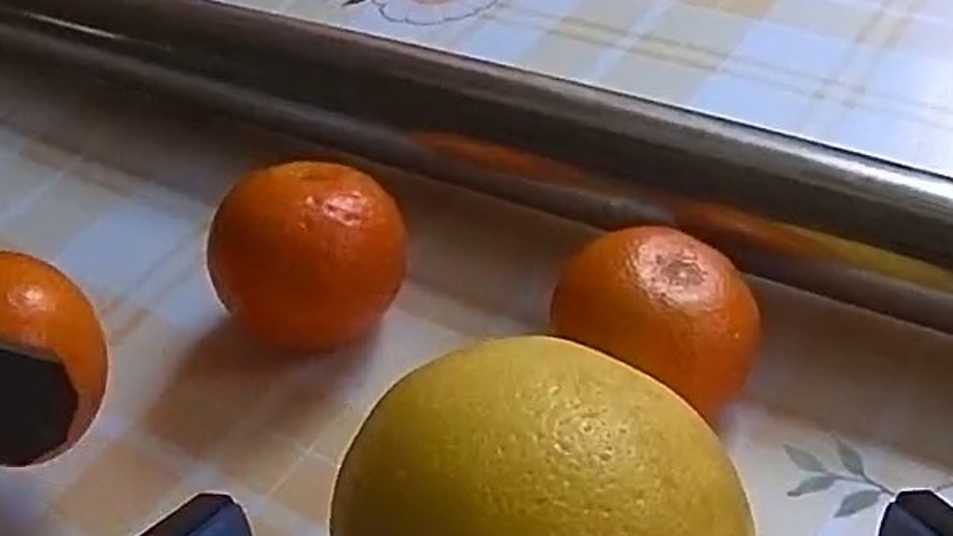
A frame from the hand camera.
Question: Which has fewer pixel columns between it and the image's left edge: the lemon at x=536, y=522 or the tangerine at x=304, y=247?
Answer: The tangerine.

Question: Counting pixel rows from the top of the image, which of the tangerine at x=304, y=247 or the lemon at x=536, y=522 has the higher row index?
Answer: The lemon.

Question: In the camera view, does sliding the tangerine at x=304, y=247 away from the lemon at x=536, y=522 mean moving it left or right?
Answer: Left.

Question: A robot must reject the incorrect claim about distance to the camera. Which does it reject: the tangerine at x=304, y=247 is nearer or the lemon at x=536, y=522 is nearer?
Answer: The tangerine is nearer.

Question: When a scanner sweeps this picture from top to bottom, does it reach the tangerine at x=304, y=247 later than the lemon at x=536, y=522?
Answer: No.

